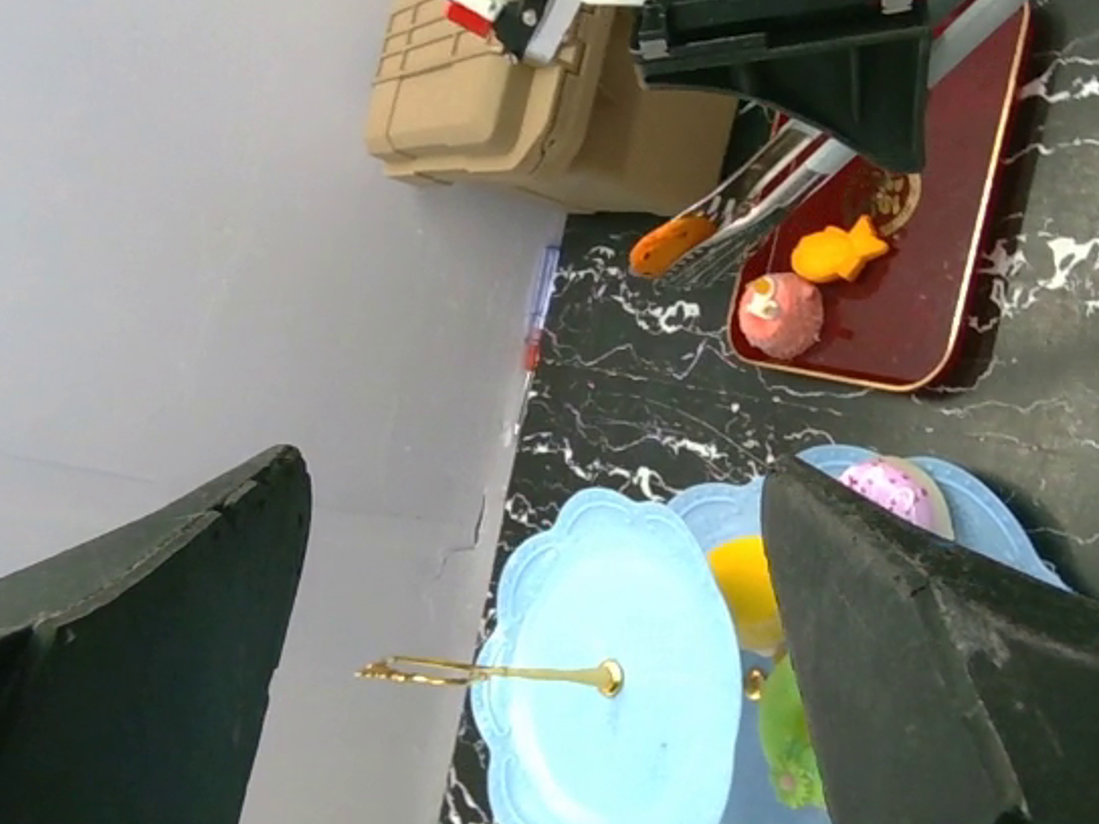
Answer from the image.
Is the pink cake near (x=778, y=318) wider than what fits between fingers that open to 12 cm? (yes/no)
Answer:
No.
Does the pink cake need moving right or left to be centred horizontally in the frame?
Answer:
Left.
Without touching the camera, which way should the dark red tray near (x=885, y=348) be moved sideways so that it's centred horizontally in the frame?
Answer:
Left.
